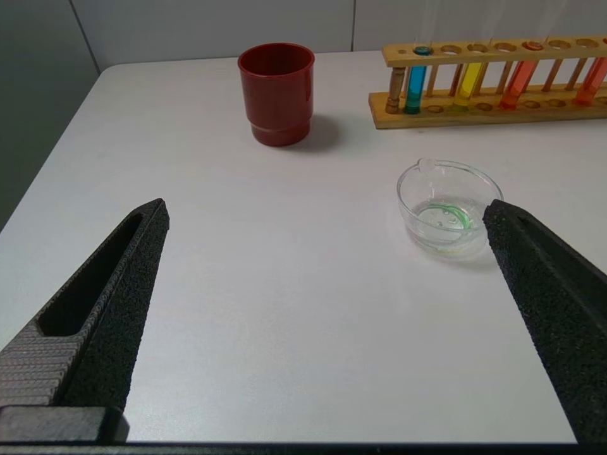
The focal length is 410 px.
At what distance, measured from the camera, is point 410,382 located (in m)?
0.283

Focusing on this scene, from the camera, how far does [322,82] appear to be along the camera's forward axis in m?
0.564

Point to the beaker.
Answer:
(448,205)

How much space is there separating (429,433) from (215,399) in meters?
0.141

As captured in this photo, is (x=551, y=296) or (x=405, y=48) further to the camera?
(x=405, y=48)

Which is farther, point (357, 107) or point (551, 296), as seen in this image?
point (357, 107)

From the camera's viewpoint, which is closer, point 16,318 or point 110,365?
point 110,365

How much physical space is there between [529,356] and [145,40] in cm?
64.3

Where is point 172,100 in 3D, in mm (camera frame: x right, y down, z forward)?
(-176, -172, 542)

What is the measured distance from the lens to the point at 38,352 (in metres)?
0.071

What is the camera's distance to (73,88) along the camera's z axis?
674mm

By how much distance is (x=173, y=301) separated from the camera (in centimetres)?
33.1

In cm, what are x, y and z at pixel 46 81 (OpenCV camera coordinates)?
(-42.8, -24.4, 66.0)

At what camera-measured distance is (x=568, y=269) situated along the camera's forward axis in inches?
3.84

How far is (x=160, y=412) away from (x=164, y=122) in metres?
0.357

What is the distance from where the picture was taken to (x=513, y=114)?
1.593ft

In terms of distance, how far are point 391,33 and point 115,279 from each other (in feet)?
2.117

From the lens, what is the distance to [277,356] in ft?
0.975
